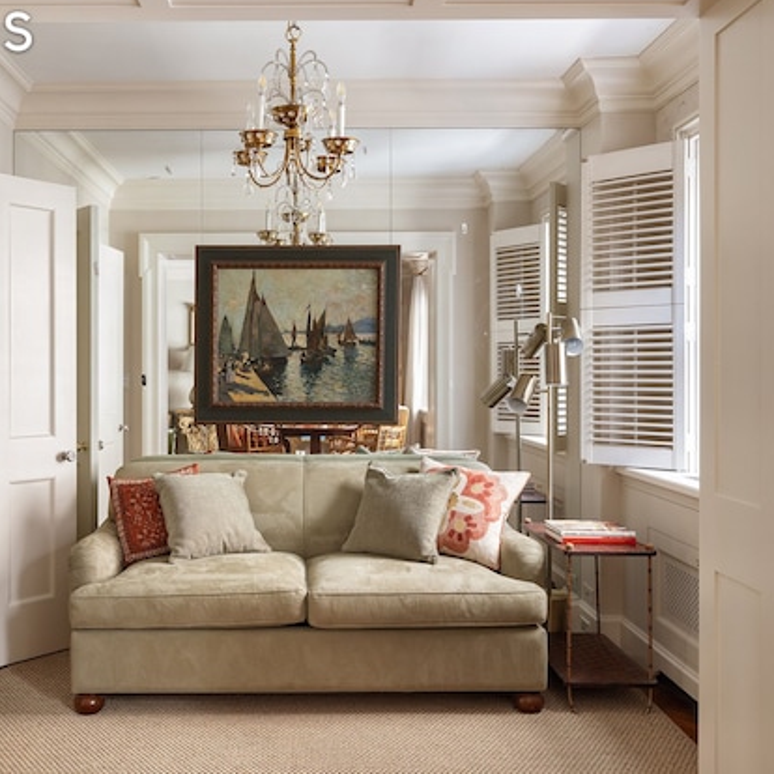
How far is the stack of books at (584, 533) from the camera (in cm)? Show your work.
Edge pixels: (545, 531), (636, 533)
Actual size ≈ 35.9 cm
Size in pixels = sqrt((636 - 545)^2 + (533 - 531)^2) = 91 px
Focal length ≈ 890 px
Distance from the camera = focal length * actual size / size in pixels = 890 * 35.9 / 91 = 351.1 cm
